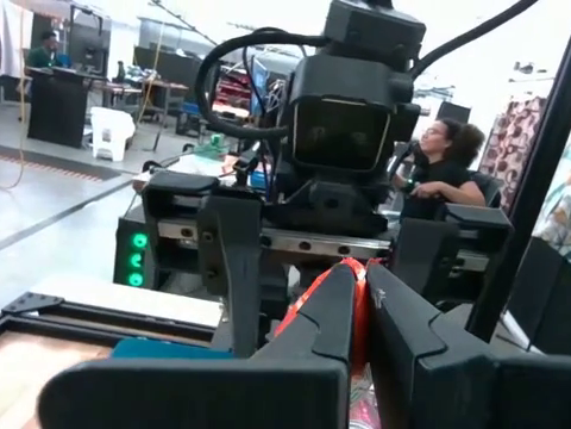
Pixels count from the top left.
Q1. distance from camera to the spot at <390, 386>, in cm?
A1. Around 7.4 centimeters.

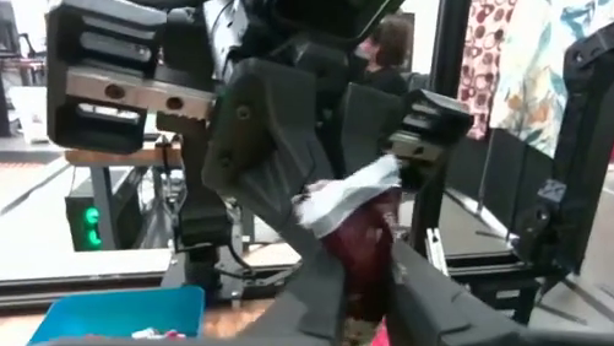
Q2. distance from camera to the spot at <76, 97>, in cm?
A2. Around 14.3 centimeters.

